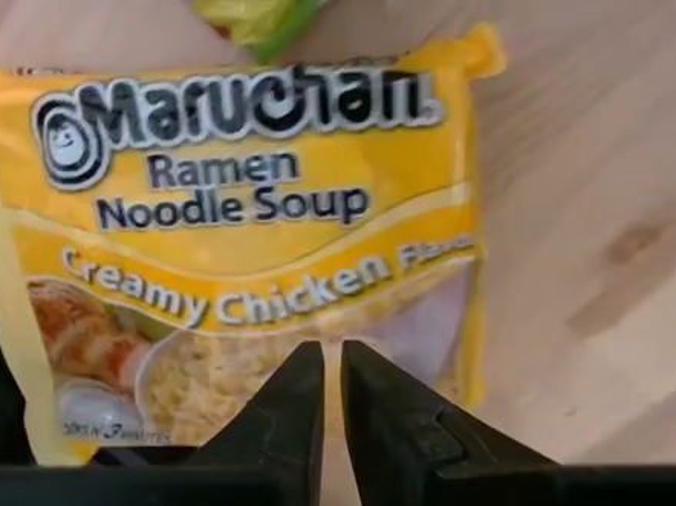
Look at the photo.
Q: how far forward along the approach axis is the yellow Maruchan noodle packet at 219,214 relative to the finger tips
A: 2.0 centimetres ahead.
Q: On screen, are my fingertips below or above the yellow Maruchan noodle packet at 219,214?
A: In the camera image, the fingertips are below the yellow Maruchan noodle packet at 219,214.
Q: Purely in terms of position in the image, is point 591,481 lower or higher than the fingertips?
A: Point 591,481 is lower in the image.
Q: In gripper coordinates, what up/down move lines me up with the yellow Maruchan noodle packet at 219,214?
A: Move 3.0 centimetres up.
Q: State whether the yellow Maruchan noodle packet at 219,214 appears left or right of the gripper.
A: Left.
